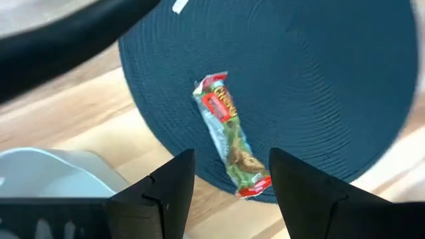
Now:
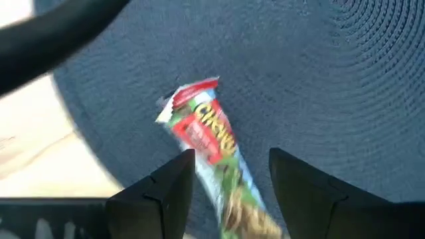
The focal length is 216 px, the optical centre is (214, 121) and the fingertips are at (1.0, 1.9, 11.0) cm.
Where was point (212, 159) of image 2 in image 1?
[224, 118]
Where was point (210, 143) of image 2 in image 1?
[223, 109]
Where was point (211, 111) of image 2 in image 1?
[223, 92]
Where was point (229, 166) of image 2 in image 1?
[234, 122]
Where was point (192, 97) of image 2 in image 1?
[212, 83]
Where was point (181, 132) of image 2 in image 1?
[206, 102]
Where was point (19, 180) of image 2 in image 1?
[96, 131]
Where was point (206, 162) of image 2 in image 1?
[220, 121]
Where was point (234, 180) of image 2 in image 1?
[236, 132]
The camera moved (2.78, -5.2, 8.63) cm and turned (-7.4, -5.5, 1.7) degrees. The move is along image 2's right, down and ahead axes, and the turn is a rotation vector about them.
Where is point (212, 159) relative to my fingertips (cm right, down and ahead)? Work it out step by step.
In image 1: (224, 118)
Lens distortion: small
With the camera's turn undone = (224, 118) rotated by (7.4, 5.5, -1.7) degrees = (245, 89)
Disparity in y = 89 - 159 = -70 px
Pixels from centre = 89 - 121 = -32 px
Depth = (focal length · move down - pixels from centre · move ahead) / disparity = (216 · (-5.2) - (-32) · 8.63) / (-70) = (-1123.2 - (-276.16)) / (-70) = -847.04 / (-70) = 12.1 cm
Right of the camera = (x - centre x) · depth / focal length = (212 - 214) · 12.1 / 216 = -0.1 cm
Down from the camera = (y - centre y) · depth / focal length = (159 - 121) · 12.1 / 216 = 2.1 cm
Offset = (right, down, depth) - fingertips = (-0.1, 2.1, 12.1) - (1.0, 1.9, 11.0) = (-1.1, 0.2, 1.1) cm
Between the fingers? maybe
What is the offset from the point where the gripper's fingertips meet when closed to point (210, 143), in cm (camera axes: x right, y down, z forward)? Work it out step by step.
In image 1: (223, 109)
Lens distortion: small
With the camera's turn undone = (223, 109) rotated by (7.4, 5.5, -1.7) degrees = (243, 80)
Disparity in y = 80 - 143 = -63 px
Pixels from centre = 80 - 121 = -41 px
Depth = (focal length · move down - pixels from centre · move ahead) / disparity = (216 · (-5.2) - (-41) · 8.63) / (-63) = (-1123.2 - (-353.83)) / (-63) = -769.37 / (-63) = 12.2 cm
Right of the camera = (x - centre x) · depth / focal length = (210 - 214) · 12.2 / 216 = -0.2 cm
Down from the camera = (y - centre y) · depth / focal length = (143 - 121) · 12.2 / 216 = 1.2 cm
Offset = (right, down, depth) - fingertips = (-0.2, 1.2, 12.2) - (1.0, 1.9, 11.0) = (-1.2, -0.7, 1.2) cm
Between the fingers? maybe
